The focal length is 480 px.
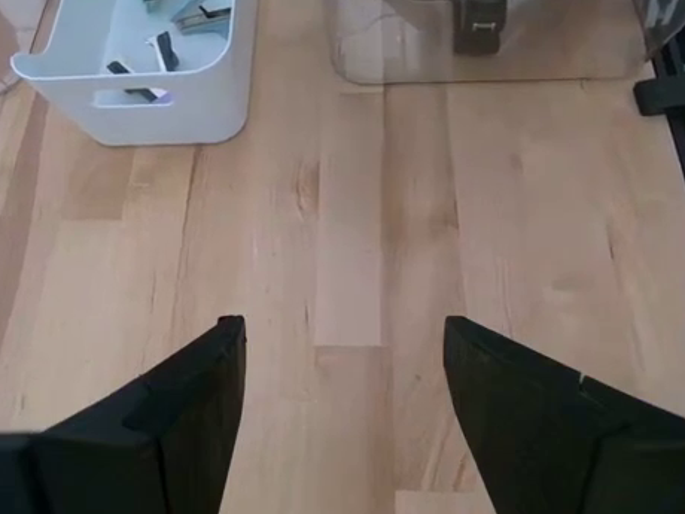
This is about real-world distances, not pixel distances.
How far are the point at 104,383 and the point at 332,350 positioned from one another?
142 mm

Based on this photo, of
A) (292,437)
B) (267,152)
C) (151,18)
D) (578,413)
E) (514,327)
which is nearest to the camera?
(578,413)

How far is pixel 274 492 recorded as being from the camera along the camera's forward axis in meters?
0.265

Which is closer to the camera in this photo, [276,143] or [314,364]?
[314,364]

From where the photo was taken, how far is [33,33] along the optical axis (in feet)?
1.281

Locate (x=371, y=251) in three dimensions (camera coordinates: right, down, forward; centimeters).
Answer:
(1.8, -0.4, 31.7)

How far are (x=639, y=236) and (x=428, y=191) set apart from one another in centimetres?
13.5

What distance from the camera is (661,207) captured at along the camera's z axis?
0.328 meters

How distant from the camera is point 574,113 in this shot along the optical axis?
0.355m

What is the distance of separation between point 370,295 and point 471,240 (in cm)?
7.6

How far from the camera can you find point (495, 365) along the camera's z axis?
8.5cm

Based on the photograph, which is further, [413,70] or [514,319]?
[413,70]

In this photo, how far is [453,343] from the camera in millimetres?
105

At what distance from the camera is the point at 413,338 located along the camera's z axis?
29.7cm

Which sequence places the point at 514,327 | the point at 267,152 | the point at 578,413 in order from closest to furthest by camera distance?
1. the point at 578,413
2. the point at 514,327
3. the point at 267,152

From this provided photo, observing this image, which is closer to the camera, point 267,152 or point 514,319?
point 514,319

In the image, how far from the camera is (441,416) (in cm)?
28.1

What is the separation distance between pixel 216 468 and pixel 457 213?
0.272 metres

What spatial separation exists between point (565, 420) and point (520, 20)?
0.306m

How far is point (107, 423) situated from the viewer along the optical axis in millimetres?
58

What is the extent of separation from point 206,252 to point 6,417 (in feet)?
0.520

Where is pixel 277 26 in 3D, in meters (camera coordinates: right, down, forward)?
(-0.053, -0.188, 0.389)

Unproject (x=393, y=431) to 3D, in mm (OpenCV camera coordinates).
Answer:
(29, 99, 277)
